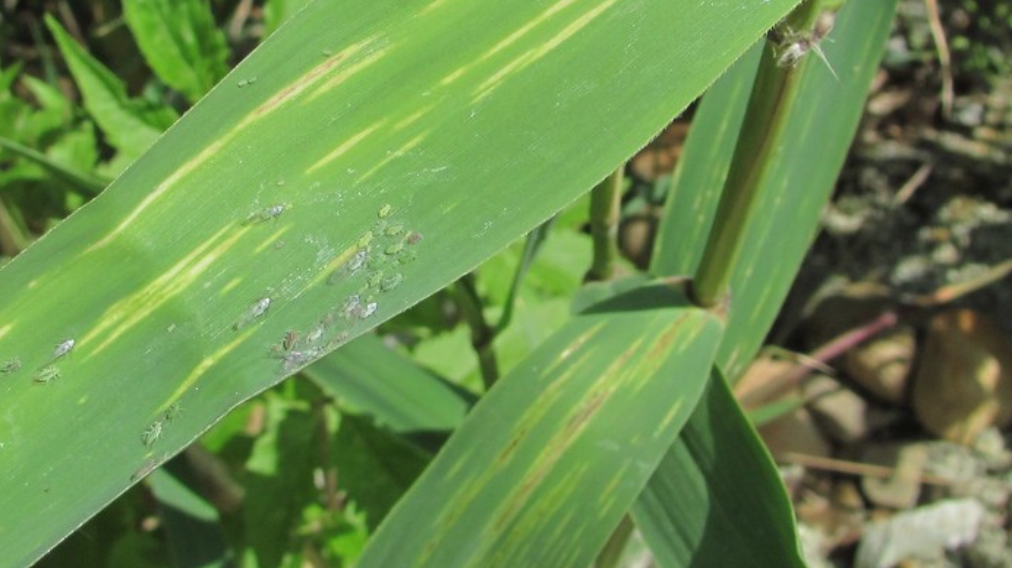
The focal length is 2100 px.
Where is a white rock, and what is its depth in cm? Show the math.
Pixel: (919, 535)
Edges: (857, 559), (987, 511)
Span in the image = √((987 - 857)² + (559 - 511)²) = 139 px
Real span ≈ 3.5 cm
Distance = focal length × real span / span in the image = 2100 × 3.5 / 139 = 52.9 cm
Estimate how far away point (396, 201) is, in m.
0.252
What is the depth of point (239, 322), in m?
0.246
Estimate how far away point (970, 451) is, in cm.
55.1
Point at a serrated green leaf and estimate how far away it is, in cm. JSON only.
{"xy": [161, 2], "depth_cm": 40.6}
